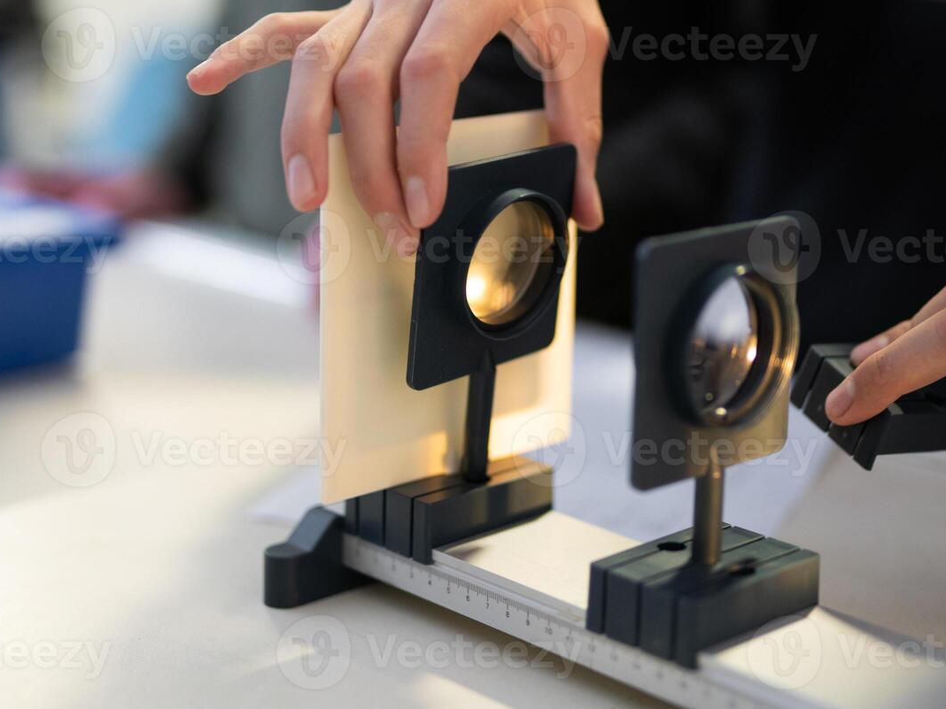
Depth estimate for the black lens holder at [735, 431], please. Answer in cm.
56.7 cm
The black square frame at [665, 335] length, in cm?
7.3 cm
Measure longest side of the glass lens at [721, 346]. Answer in cm.
4.1 cm
Tell me how long the black base block at [699, 593] is, end to end. Answer in cm.
6.8 cm
How much distance lies between the black base block at [699, 593] and the black optical component in hand at [903, 415], point to point, in cm?
9.3 cm
What is the length of the black lens holder at [735, 431] at its widest or tallest, whichever is longer, in cm?
12.9 cm
